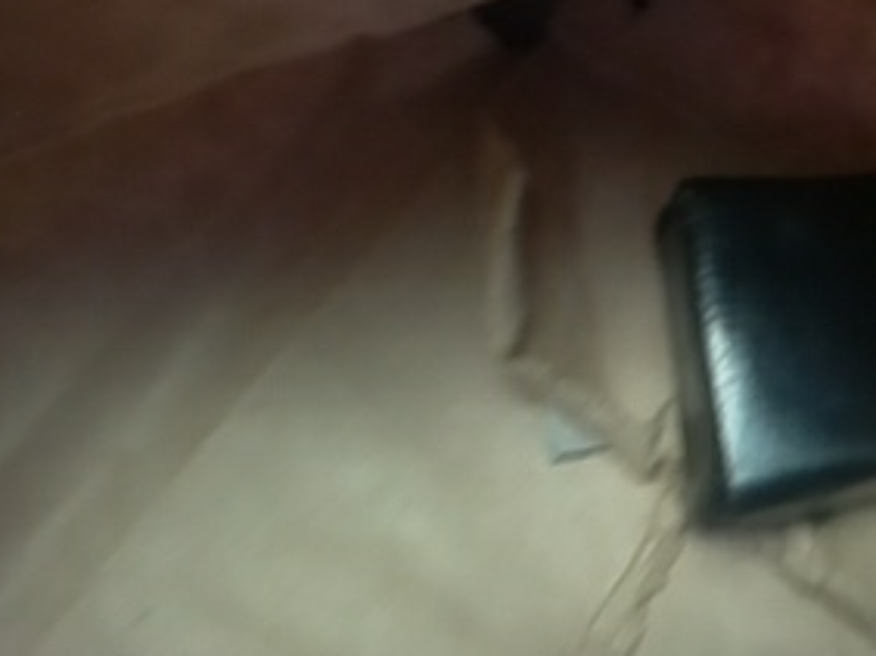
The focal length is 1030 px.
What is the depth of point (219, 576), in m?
0.151
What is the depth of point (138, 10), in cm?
10.8
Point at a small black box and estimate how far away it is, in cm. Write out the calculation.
Location: (834, 355)
Opposite edges: (814, 178), (850, 499)
Size in the image = sqrt((850 - 814)^2 + (499 - 178)^2) = 323 px
Physical size ≈ 4.4 cm
Distance = focal length * physical size / size in the image = 1030 * 4.4 / 323 = 14.0 cm
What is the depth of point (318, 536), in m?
0.153
